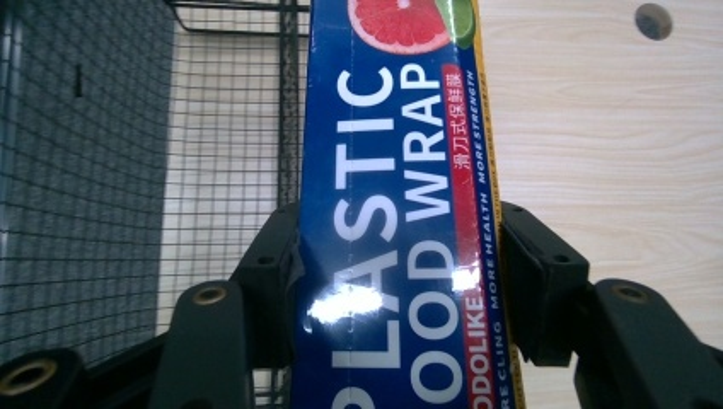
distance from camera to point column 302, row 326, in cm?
It's about 8.1 cm away.
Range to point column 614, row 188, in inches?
15.7 in, roughly.
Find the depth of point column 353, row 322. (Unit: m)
Approximately 0.080 m.
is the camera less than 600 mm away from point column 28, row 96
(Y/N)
Y
